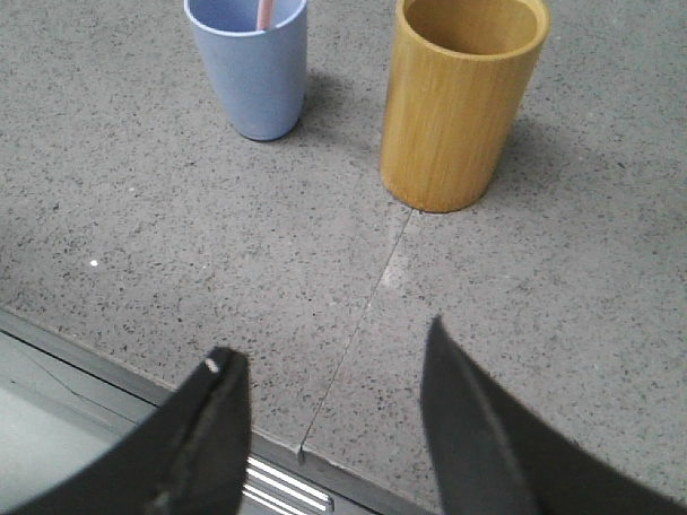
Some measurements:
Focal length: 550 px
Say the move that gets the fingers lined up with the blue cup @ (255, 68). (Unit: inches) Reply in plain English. Move the gripper 1.9 inches left and 1.7 inches up.
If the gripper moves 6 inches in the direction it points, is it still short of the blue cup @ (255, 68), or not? Yes
